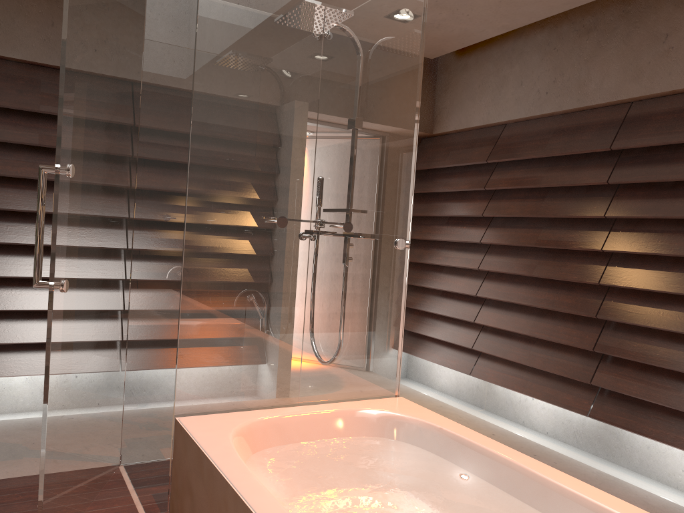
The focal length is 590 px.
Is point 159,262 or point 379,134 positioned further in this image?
point 159,262

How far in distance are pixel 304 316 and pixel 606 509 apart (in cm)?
112

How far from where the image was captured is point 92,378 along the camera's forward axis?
225 centimetres

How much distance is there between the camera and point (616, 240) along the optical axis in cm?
328

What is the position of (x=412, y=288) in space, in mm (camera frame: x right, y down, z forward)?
(593, 267, 4985)

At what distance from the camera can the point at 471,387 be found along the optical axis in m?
4.45

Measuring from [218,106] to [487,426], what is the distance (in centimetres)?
269

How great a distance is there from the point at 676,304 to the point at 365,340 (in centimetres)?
177

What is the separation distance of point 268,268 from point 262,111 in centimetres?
54

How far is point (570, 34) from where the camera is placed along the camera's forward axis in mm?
3675

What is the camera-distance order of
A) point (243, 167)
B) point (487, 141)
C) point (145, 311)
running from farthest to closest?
point (487, 141) > point (145, 311) > point (243, 167)

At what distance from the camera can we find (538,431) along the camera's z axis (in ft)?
12.7

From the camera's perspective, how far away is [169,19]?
270cm

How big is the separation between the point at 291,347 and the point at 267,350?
0.31 ft

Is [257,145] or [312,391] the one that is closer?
[257,145]

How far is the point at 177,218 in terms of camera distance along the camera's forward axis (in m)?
2.78

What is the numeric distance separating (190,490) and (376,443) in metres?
0.65

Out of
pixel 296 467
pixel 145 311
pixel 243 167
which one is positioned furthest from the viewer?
pixel 145 311

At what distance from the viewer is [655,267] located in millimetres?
3113

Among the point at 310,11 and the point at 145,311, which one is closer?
the point at 310,11

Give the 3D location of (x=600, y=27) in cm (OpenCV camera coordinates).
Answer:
(152, -134, 348)

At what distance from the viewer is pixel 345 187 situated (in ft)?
7.22

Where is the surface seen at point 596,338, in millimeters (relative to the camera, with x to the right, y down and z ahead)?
(1448, 466, 3374)
